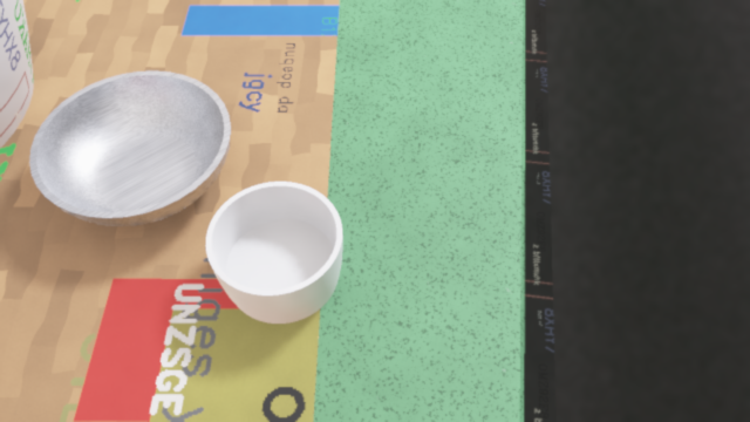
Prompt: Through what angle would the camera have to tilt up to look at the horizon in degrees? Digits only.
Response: 54

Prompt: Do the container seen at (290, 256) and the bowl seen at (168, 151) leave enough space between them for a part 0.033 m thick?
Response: no

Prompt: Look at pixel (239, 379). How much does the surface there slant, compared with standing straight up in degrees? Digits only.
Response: 90

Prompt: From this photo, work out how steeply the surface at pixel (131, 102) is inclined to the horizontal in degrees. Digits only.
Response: 57

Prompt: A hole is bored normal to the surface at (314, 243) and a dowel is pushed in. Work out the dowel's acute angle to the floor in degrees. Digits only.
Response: 90

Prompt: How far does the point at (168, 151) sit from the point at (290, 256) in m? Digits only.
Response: 0.095

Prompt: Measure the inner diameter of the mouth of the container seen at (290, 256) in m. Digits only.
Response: 0.052

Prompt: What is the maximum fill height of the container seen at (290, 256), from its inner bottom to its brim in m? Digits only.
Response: 0.024

